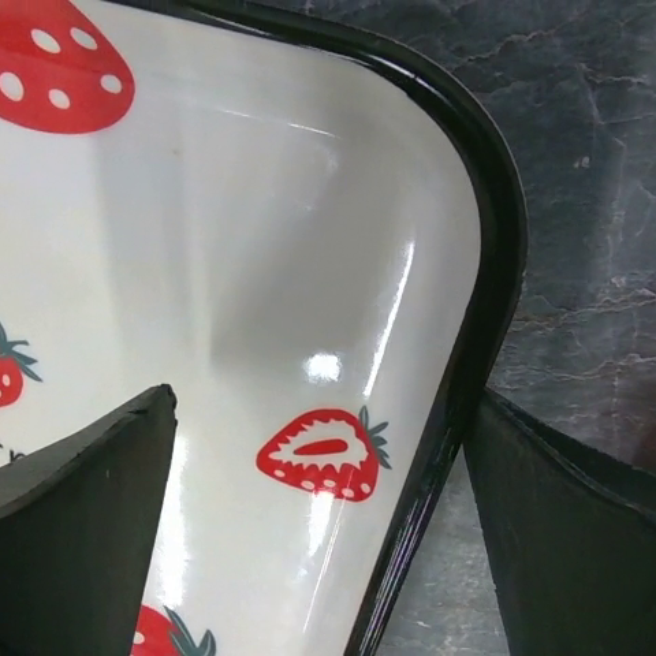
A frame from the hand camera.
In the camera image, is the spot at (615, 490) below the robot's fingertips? Yes.
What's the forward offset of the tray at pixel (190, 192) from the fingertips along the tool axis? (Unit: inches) Still 2.1 in.
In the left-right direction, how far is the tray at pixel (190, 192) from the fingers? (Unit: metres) Maybe 0.036 m to the left.
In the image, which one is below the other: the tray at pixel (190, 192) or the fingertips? In the image, the fingertips are below the tray at pixel (190, 192).
